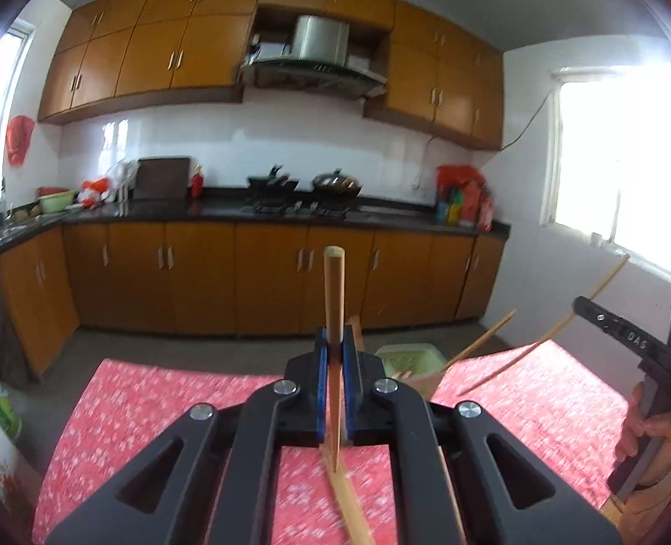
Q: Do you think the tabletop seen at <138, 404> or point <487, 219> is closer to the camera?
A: tabletop seen at <138, 404>
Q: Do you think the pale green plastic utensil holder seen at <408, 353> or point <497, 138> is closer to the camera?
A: pale green plastic utensil holder seen at <408, 353>
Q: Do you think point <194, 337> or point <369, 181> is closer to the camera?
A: point <194, 337>
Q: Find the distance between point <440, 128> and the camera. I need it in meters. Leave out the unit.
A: 1.70
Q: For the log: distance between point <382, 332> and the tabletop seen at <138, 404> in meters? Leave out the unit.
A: 1.67
